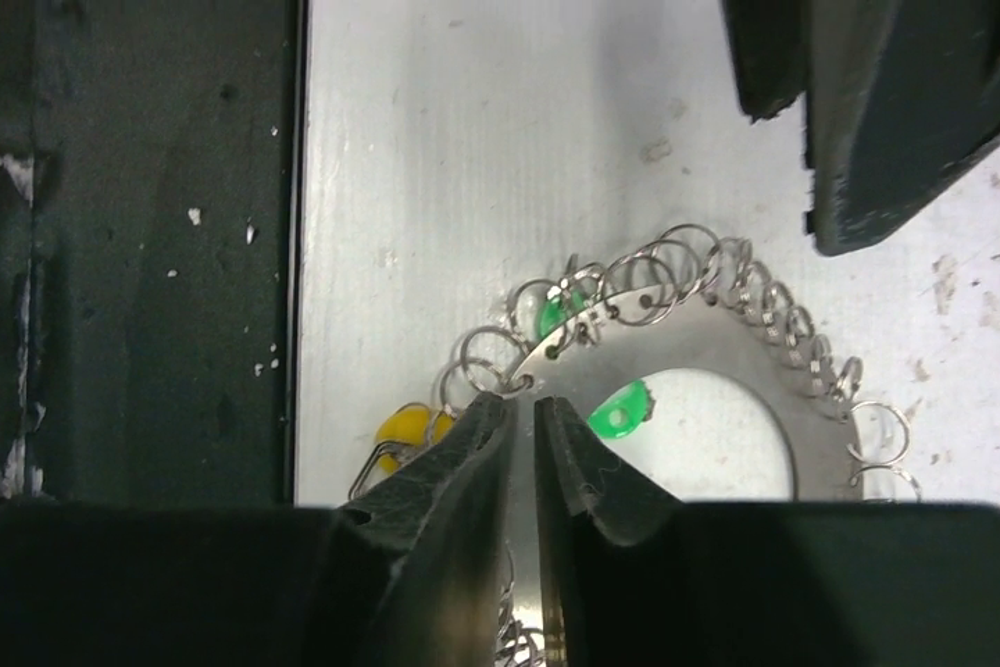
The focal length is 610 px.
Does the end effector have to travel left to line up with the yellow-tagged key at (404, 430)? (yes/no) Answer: yes
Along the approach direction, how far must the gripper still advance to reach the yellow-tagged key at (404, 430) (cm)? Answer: around 1.0 cm
